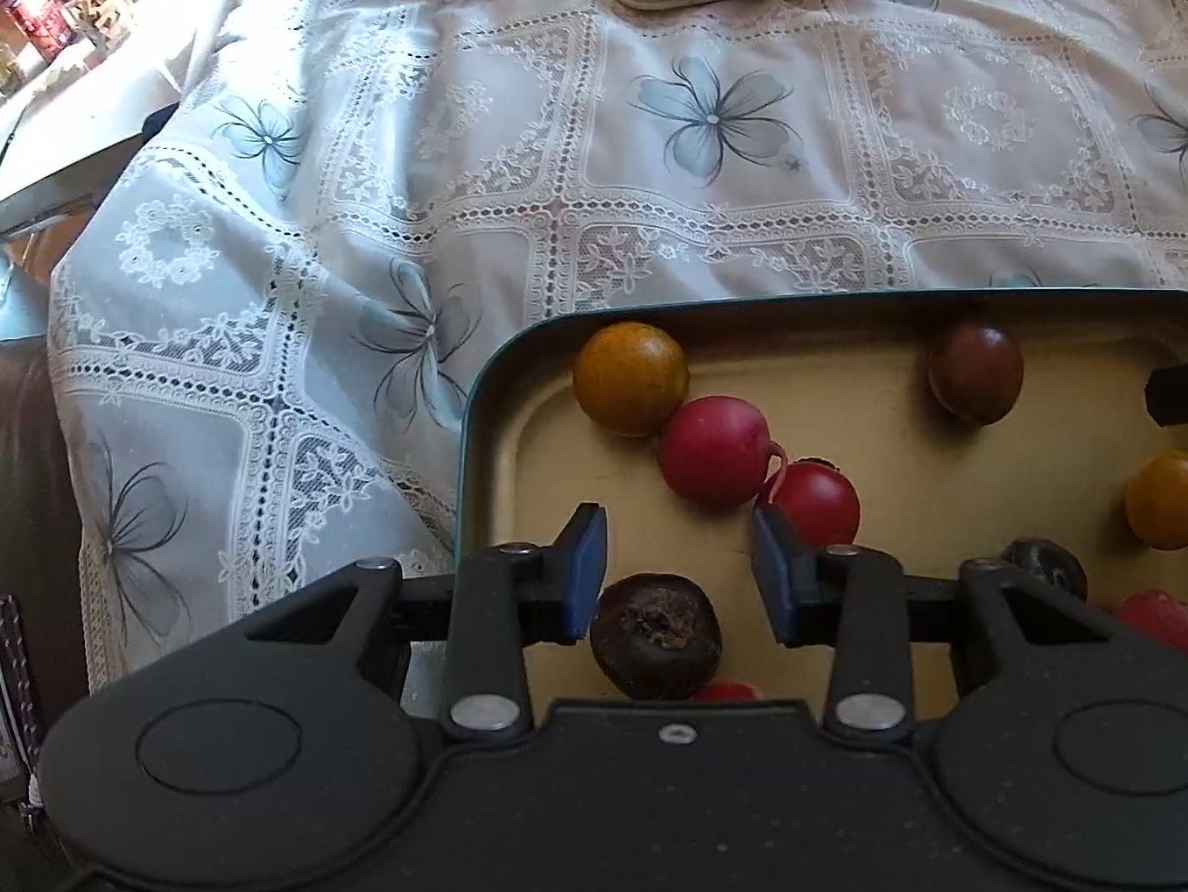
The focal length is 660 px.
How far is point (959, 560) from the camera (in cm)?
21.1
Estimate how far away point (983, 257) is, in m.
0.249
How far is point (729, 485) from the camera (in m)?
0.198
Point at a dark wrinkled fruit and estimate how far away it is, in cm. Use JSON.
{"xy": [655, 636], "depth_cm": 18.1}
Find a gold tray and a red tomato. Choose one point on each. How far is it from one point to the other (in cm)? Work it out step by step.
Gold tray: pixel (901, 315), depth ≈ 22.6 cm
Red tomato: pixel (818, 503), depth ≈ 19.4 cm
Offset across the image ≈ 7.1 cm
Depth offset = 22.6 - 19.4 = 3.2 cm
Total distance = sqrt(offset across the image^2 + depth offset^2) = sqrt(7.1^2 + 3.2^2) = 7.8 cm
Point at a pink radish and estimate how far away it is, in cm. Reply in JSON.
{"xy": [718, 452], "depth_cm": 19.7}
